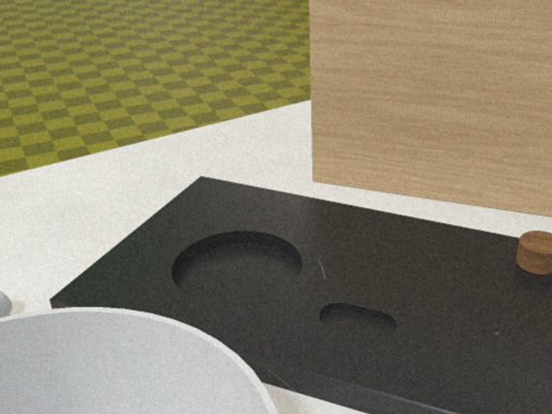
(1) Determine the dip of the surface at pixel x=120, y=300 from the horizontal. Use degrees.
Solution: 0°
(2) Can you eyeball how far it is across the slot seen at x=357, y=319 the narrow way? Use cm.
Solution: 1.4 cm
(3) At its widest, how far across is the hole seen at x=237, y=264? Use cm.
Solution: 5.0 cm
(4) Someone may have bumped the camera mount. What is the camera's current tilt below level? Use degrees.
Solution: 29°
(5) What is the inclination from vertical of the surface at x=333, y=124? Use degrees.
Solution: 0°
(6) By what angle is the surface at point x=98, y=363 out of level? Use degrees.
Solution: 83°
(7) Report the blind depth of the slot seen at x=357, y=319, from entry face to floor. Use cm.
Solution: 0.3 cm
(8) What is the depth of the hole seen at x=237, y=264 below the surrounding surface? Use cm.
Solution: 0.6 cm
